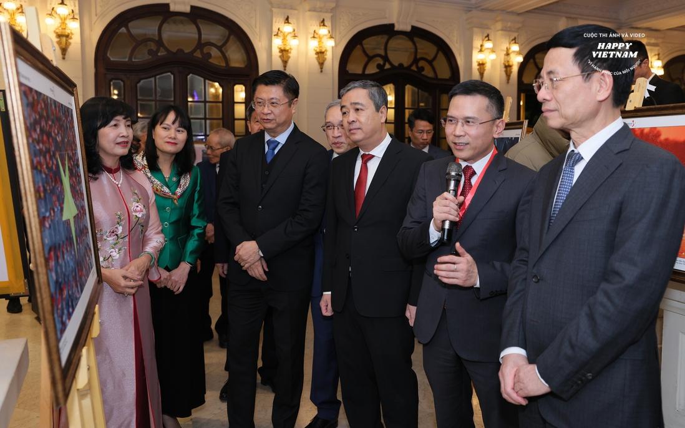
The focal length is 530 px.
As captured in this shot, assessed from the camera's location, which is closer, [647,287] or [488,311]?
[647,287]

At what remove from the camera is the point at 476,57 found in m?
9.26

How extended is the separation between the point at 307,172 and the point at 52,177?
1734 millimetres

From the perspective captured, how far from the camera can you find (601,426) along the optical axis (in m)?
1.44

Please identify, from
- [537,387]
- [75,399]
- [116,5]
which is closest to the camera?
[75,399]

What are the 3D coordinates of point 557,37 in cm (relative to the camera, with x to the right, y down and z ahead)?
(63, -52, 157)

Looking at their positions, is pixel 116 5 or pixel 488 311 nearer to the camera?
pixel 488 311

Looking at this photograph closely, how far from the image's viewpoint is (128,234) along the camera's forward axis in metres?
2.34

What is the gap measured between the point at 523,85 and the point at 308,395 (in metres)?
8.10

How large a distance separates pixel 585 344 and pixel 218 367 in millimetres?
3110

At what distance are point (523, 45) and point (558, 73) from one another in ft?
29.5

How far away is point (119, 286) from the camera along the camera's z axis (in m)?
2.21

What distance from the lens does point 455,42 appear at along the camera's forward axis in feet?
30.5

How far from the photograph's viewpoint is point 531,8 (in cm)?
903

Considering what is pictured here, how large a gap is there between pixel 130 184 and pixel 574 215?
187 centimetres

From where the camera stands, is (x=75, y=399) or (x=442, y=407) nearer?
(x=75, y=399)

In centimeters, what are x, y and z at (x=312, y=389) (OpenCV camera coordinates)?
(-17, 101, 309)

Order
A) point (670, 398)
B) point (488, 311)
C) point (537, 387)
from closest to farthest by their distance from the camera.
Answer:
point (537, 387) → point (488, 311) → point (670, 398)

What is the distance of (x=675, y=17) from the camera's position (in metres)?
9.48

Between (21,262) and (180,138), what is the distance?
130 cm

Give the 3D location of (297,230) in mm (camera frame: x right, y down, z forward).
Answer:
(-227, 83, 2680)

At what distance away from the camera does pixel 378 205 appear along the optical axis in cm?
240

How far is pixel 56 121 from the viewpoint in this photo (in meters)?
1.19
